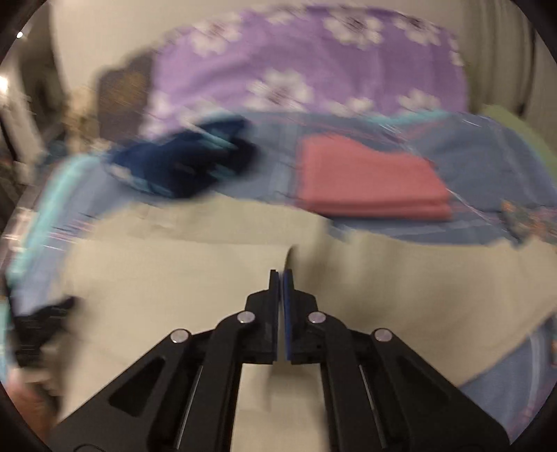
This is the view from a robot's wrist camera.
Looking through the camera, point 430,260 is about 17.6 centimeters away.
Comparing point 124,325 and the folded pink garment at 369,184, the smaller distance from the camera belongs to point 124,325.
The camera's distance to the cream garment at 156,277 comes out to 21.0 centimeters.
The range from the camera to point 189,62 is 69.1 centimeters.
